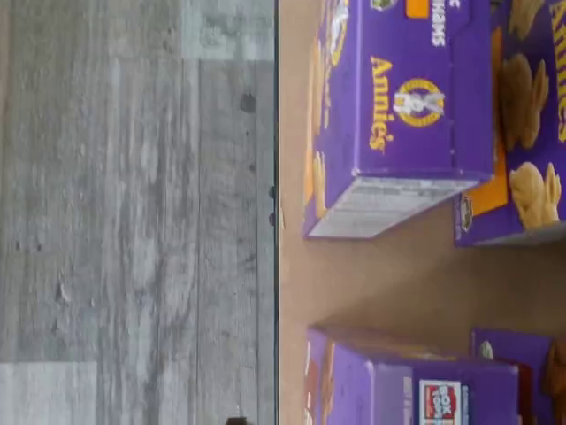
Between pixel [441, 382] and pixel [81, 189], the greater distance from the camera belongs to pixel [81, 189].
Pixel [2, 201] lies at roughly 42.5 cm from the camera.
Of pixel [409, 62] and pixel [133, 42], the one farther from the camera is pixel [133, 42].
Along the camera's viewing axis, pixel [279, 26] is 39.0 cm out.
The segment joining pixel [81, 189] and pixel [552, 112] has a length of 34.2 cm.
